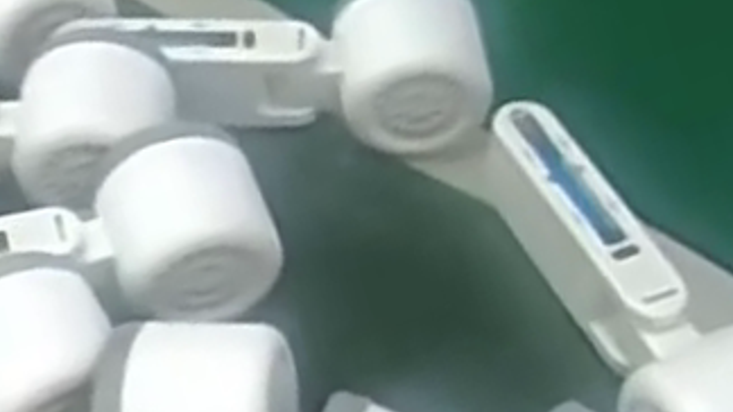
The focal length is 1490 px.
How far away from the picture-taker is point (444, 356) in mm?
605

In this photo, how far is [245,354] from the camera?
451 mm

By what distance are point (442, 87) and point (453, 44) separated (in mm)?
20

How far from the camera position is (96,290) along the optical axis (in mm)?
495

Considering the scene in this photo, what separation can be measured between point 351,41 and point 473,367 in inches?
5.46

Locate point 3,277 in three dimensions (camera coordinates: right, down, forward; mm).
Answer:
(-116, 23, 469)

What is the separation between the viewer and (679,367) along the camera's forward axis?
1.553 feet

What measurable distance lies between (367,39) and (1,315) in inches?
7.30

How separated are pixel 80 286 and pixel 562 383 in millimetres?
197

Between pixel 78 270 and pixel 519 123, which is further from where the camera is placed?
pixel 519 123

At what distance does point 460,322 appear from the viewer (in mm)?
601

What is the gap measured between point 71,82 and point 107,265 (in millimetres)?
82

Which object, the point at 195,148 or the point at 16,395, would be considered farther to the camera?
the point at 195,148

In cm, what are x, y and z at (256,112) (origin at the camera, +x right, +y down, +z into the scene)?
(-4.3, -3.7, 58.2)

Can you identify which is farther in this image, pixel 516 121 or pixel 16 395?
pixel 516 121

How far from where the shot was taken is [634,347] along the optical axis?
0.499 meters

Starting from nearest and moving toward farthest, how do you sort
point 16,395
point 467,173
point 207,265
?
point 16,395
point 207,265
point 467,173

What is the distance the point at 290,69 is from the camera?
0.577 m

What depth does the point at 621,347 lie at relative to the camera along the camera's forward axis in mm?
506

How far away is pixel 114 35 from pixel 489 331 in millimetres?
187

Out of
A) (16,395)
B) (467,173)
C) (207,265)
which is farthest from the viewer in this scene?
(467,173)

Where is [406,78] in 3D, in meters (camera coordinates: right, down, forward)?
(0.015, -0.048, 0.565)

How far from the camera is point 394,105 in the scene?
570 mm
